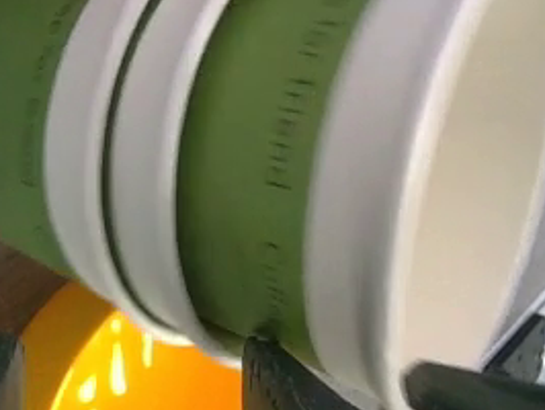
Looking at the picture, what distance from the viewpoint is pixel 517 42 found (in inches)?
6.50

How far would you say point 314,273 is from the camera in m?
0.12

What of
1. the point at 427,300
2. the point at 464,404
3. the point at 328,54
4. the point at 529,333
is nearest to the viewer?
the point at 328,54

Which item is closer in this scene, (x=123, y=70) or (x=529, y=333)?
(x=123, y=70)

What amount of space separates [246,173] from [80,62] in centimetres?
3.8

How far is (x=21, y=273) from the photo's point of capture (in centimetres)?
27.4

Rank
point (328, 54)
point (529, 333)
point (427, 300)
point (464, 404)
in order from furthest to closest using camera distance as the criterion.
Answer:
point (529, 333) → point (427, 300) → point (464, 404) → point (328, 54)

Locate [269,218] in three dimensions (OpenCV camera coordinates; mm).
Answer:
(-1, 2, 125)

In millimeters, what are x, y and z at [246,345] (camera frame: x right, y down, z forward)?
(-4, 24, 135)

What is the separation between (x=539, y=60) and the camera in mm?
168

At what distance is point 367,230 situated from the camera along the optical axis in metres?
0.12

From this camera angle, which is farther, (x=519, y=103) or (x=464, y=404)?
(x=519, y=103)

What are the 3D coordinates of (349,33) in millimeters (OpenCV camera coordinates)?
(11, -25, 122)

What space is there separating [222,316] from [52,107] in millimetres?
49

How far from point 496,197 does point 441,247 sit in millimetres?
16

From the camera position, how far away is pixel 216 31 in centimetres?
13.5

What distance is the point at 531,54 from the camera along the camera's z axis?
0.17m

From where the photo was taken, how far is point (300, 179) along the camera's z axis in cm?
12.1

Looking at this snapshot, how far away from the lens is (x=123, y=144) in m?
0.14

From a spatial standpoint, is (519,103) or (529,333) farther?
(529,333)

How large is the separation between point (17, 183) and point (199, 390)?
0.17m

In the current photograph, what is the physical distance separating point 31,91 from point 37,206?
22 mm

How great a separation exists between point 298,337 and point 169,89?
1.77 inches
